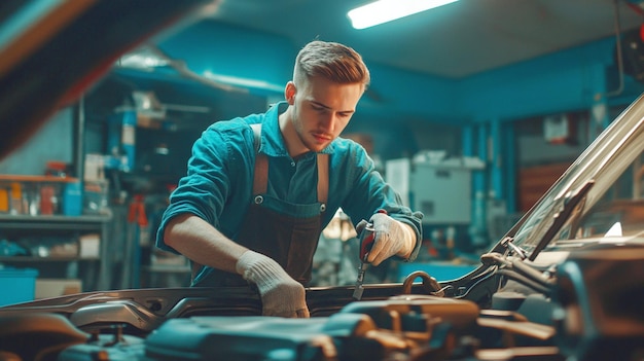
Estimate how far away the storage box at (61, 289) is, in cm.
453.5
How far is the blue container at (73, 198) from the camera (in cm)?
475.4
